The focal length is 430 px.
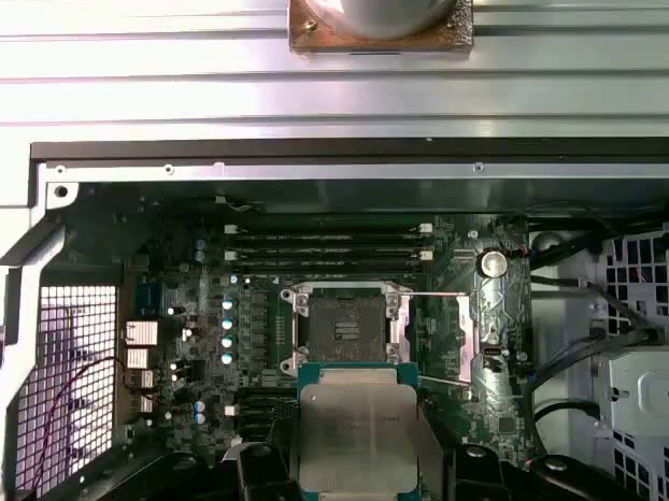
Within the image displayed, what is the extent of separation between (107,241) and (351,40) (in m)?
0.251

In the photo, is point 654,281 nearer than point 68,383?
No

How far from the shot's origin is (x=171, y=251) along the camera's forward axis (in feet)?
1.107

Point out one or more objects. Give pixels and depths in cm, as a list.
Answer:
- cpu (356, 426): 15.4 cm

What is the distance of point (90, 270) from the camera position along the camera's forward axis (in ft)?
0.858

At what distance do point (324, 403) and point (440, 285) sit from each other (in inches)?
7.79

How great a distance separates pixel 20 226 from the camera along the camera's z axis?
7.58 inches

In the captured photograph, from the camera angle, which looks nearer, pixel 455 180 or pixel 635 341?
pixel 455 180

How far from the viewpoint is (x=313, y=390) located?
15.8 centimetres

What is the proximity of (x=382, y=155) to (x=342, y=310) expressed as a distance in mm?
167

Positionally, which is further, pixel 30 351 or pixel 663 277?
pixel 663 277

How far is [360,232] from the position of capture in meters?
0.334

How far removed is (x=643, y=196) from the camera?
274 millimetres

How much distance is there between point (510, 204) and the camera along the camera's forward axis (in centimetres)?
29.5

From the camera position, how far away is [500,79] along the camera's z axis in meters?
0.363

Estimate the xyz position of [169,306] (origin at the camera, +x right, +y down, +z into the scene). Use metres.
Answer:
(-0.129, 0.044, 0.333)

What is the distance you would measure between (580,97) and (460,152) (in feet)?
0.807

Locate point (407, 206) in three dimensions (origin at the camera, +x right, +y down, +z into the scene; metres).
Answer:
(0.054, -0.033, 0.321)
